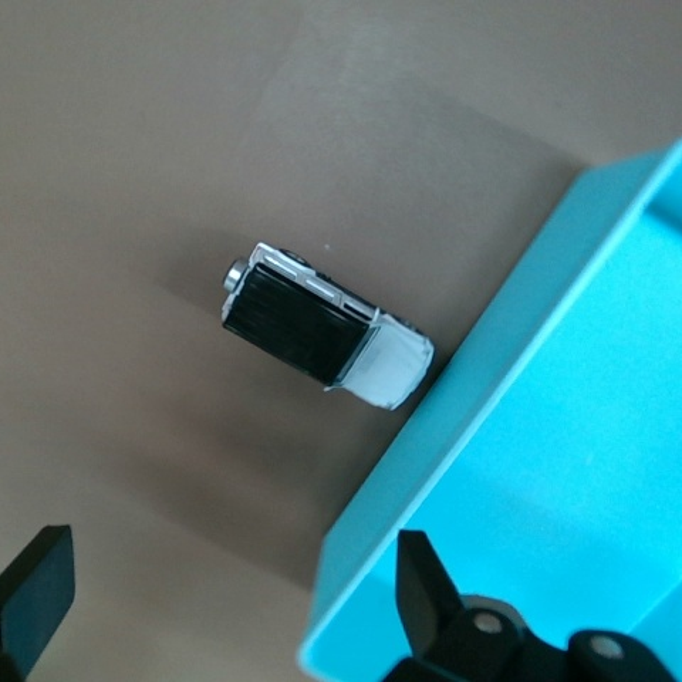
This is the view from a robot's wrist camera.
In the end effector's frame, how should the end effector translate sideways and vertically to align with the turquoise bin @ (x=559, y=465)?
The gripper should go 19.9cm right and 4.3cm down.
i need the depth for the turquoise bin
Looks like 36.0cm.
